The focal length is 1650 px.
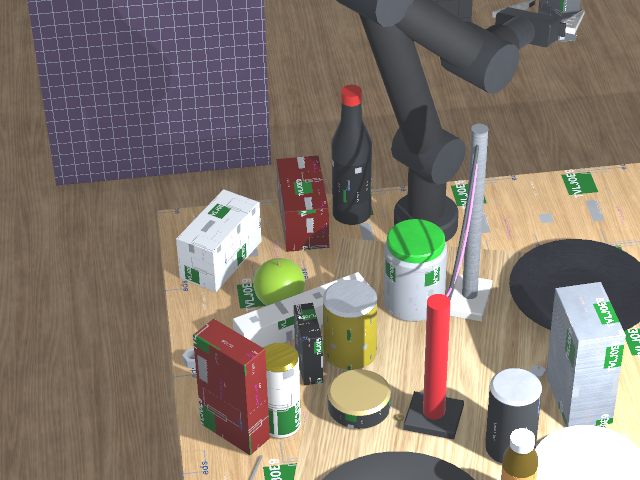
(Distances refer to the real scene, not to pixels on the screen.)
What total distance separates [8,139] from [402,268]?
1.871 meters

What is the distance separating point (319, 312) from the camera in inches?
91.86

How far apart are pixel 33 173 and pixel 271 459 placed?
71.80 inches

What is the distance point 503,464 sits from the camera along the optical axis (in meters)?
2.055

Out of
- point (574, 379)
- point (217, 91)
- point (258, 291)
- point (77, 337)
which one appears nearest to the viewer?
point (574, 379)

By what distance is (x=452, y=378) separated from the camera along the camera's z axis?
2278 mm

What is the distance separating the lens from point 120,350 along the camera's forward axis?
3.396 m

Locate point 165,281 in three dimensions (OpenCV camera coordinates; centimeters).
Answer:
(-22.8, 6.1, 243.6)

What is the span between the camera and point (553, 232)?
250.5 centimetres

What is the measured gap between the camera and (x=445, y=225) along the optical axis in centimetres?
246.8

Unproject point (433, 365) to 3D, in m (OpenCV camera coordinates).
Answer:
(0.147, 0.162, 2.135)

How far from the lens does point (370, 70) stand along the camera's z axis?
13.532 feet

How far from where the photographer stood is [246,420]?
2.135 m

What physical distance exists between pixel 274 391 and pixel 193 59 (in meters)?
1.612

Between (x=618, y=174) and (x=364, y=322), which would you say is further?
(x=618, y=174)

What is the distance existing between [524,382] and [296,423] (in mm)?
311

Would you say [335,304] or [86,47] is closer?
[335,304]
